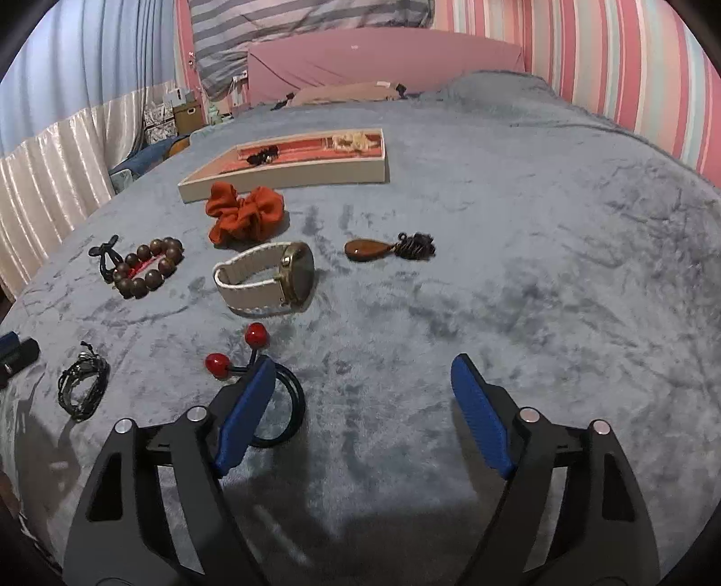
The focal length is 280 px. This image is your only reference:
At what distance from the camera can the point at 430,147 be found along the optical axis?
501 millimetres

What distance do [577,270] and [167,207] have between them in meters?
0.58

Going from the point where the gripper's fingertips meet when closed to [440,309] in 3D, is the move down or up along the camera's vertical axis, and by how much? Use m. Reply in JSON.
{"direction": "up", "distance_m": 0.020}

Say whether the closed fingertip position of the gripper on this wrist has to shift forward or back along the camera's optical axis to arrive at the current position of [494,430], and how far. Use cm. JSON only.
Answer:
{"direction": "back", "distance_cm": 6.1}

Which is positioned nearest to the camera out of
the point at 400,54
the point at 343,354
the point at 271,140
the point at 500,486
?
the point at 500,486

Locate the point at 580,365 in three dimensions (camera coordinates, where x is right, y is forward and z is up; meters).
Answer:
(0.153, 0.143, -0.055)

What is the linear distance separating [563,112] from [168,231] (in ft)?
3.21

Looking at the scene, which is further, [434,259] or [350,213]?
[350,213]

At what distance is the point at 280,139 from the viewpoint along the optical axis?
0.53 metres

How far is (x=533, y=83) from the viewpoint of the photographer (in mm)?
1083

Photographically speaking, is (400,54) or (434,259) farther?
(400,54)

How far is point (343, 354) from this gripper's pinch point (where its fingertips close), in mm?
41

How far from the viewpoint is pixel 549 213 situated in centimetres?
28.1

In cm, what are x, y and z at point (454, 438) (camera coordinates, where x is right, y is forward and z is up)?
(4.9, 12.4, -7.9)

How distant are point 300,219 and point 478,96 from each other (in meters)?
1.25

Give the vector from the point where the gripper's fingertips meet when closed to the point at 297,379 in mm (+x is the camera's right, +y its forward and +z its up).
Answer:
(-38, 23, -17)

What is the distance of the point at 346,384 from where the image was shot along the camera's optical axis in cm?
15.3

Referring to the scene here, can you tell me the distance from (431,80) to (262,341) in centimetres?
198.1

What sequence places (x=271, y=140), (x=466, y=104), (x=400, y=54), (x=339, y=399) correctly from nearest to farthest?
(x=339, y=399)
(x=271, y=140)
(x=466, y=104)
(x=400, y=54)

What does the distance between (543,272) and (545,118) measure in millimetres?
691

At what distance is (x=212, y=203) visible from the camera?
248mm

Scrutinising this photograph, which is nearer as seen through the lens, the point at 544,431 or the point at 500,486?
the point at 544,431

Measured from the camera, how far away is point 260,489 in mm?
103

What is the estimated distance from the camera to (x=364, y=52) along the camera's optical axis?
1.38 meters

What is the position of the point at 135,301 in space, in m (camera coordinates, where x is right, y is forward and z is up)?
(-0.224, 0.211, -0.014)

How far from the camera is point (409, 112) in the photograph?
2.923 ft

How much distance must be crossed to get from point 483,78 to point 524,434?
6.010ft
